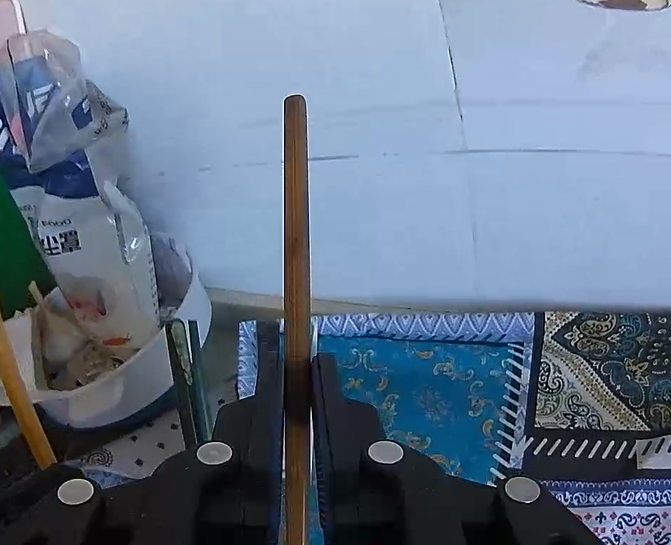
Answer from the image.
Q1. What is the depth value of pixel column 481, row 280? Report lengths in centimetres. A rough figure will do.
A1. about 29 centimetres

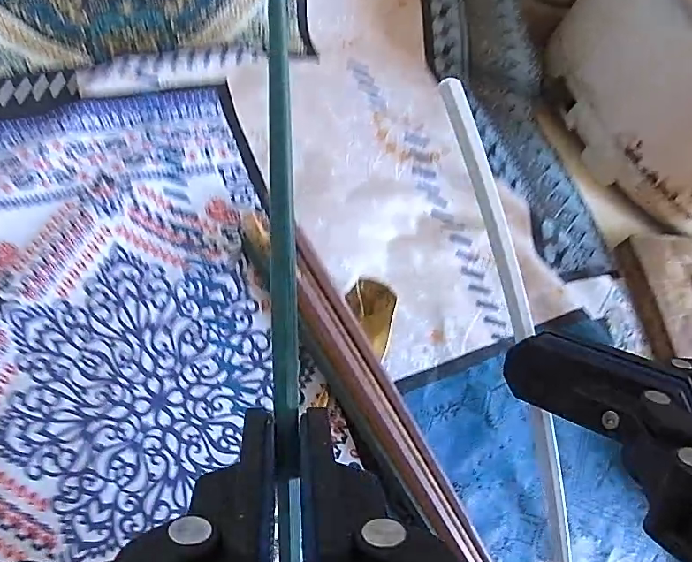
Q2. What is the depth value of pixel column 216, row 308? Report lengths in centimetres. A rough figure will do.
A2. about 23 centimetres

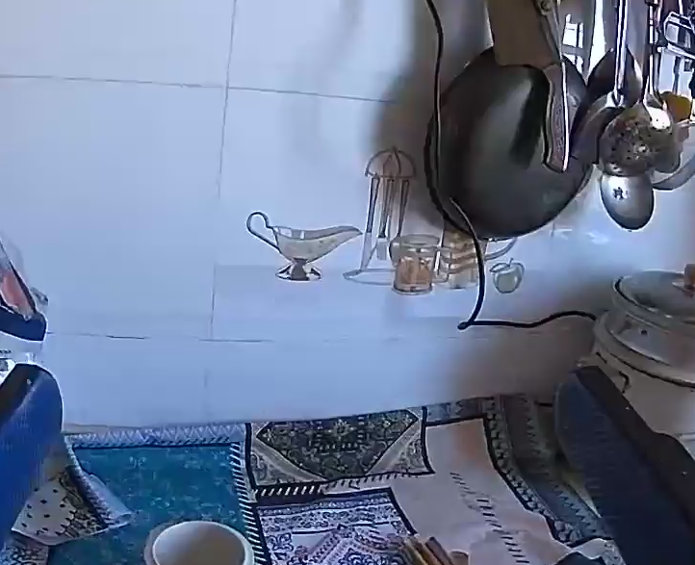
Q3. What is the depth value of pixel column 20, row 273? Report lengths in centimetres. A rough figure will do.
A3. about 53 centimetres

